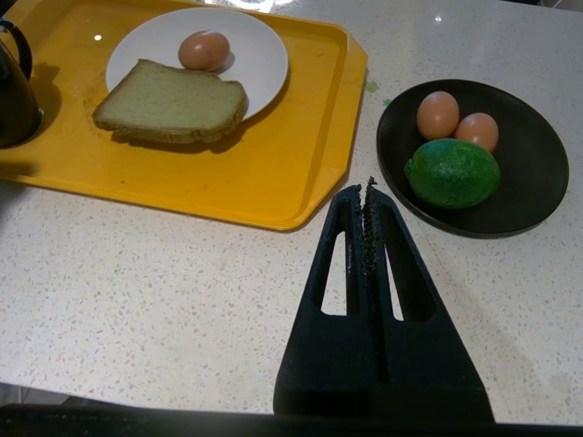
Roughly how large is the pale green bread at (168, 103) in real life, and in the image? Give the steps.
Physical size ≈ 13.8 cm
Edges: (110, 92), (241, 119)
Size in the image = √((241 - 110)² + (119 - 92)²) = 134 px
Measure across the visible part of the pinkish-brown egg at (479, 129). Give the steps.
Physical size ≈ 4.0 cm
Edges: (460, 121), (498, 137)
Size in the image = √((498 - 460)² + (137 - 121)²) = 41 px
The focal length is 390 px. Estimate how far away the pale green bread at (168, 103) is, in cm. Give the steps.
Depth = focal length × physical size / size in the image = 390 × 13.8 / 134 = 40.2 cm
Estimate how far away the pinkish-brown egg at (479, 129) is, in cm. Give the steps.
Depth = focal length × physical size / size in the image = 390 × 4.0 / 41 = 38.0 cm
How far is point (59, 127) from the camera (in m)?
0.417
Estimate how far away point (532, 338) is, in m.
0.338
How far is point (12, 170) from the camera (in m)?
0.389
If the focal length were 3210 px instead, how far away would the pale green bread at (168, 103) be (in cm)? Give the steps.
Depth = focal length × physical size / size in the image = 3210 × 13.8 / 134 = 330.6 cm
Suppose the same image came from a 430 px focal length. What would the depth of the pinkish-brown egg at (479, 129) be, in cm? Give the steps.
Depth = focal length × physical size / size in the image = 430 × 4.0 / 41 = 42.0 cm
